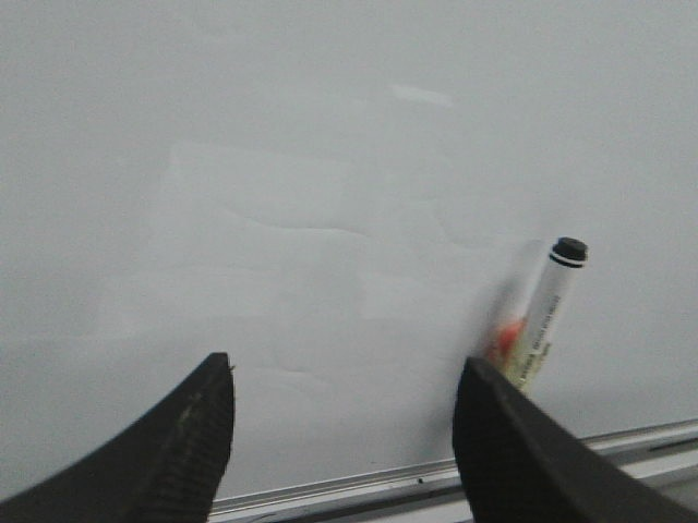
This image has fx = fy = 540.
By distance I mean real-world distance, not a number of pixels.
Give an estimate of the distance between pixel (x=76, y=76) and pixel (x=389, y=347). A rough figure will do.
The distance is about 17cm.
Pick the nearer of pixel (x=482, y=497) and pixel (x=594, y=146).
Pixel (x=482, y=497) is nearer.
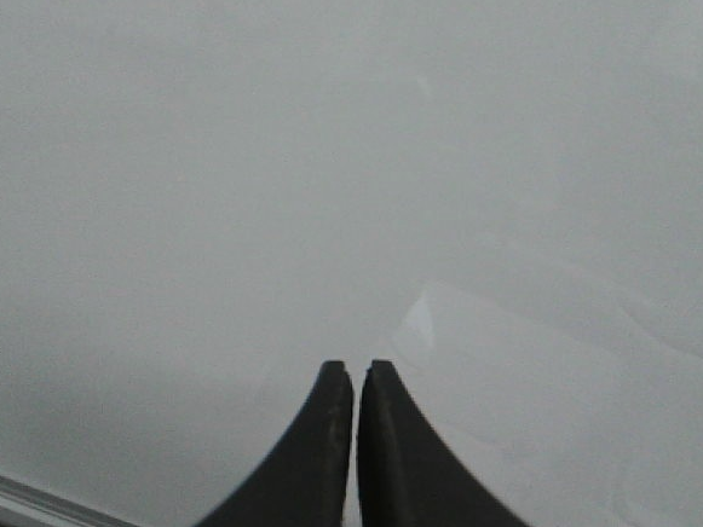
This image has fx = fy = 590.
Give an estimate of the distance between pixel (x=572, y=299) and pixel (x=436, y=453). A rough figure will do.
The distance is about 16cm.
